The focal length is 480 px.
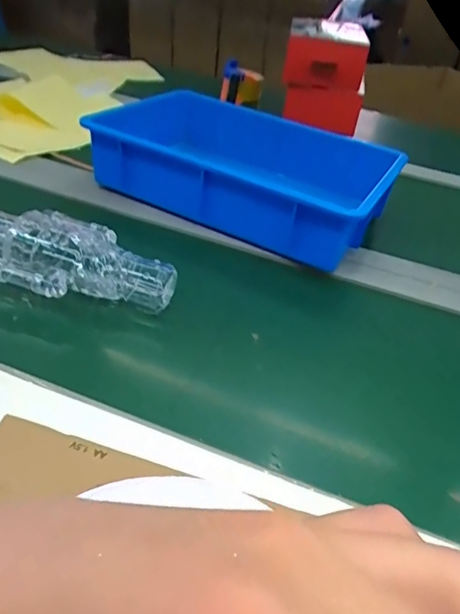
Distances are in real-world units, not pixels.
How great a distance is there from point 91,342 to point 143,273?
98 millimetres

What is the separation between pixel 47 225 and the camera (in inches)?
21.06

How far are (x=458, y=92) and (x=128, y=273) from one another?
5.895 ft

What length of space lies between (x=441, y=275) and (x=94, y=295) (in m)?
0.435

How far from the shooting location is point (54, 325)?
54.7 centimetres

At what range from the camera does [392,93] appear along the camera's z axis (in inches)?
75.79

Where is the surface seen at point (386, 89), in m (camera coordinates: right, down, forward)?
(0.624, -0.868, 1.928)

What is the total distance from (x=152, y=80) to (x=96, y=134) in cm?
60.0

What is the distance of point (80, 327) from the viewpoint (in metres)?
0.541

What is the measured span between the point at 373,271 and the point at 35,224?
40.6cm

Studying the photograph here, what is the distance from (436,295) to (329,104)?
50.9 centimetres

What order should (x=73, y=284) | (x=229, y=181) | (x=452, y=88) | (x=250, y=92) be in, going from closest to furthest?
(x=73, y=284), (x=229, y=181), (x=250, y=92), (x=452, y=88)

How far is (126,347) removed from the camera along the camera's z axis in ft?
1.762

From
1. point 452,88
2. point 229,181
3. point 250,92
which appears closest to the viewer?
point 229,181

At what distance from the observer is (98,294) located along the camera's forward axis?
0.537m

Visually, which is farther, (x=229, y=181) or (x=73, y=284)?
(x=229, y=181)

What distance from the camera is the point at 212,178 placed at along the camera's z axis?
609 millimetres

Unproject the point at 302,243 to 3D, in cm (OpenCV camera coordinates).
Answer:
(8.9, -7.8, 59.3)

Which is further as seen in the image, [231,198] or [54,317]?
[231,198]

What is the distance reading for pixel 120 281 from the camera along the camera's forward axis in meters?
0.531

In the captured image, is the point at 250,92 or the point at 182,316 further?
the point at 250,92

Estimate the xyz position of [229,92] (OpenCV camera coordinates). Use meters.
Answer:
(-0.001, -0.455, 1.027)

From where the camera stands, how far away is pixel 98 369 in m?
0.548
